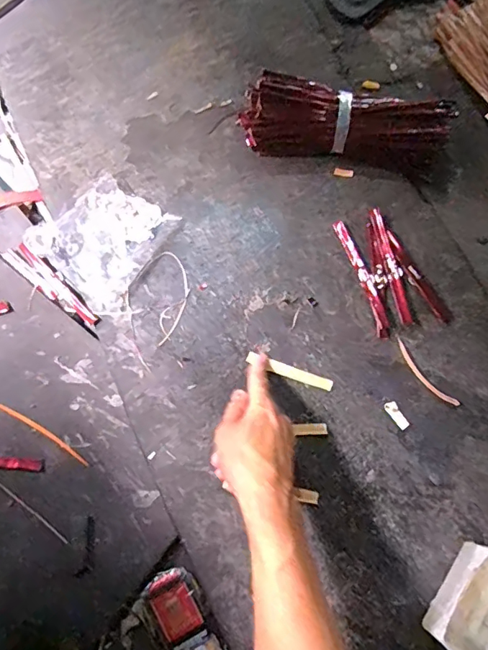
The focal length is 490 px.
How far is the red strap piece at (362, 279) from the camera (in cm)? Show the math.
Edge pixels: (340, 220), (389, 337)
Real size ≈ 14.9 cm
Size in the image = sqrt((389 - 340)^2 + (337 - 220)^2) = 127 px
Distance from the camera = focal length * real size / size in the image = 490 * 14.9 / 127 = 57.5 cm
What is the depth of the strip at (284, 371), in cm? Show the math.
Edge pixels: (247, 357), (332, 387)
Real size ≈ 10.2 cm
Size in the image = sqrt((332 - 247)^2 + (387 - 357)^2) = 90 px
Distance from the camera = focal length * real size / size in the image = 490 * 10.2 / 90 = 55.5 cm
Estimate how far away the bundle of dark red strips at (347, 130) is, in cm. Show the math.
Edge pixels: (244, 109), (445, 143)
Real size ≈ 25.6 cm
Size in the image = sqrt((445 - 244)^2 + (143 - 109)^2) = 204 px
Distance from the camera = focal length * real size / size in the image = 490 * 25.6 / 204 = 61.5 cm
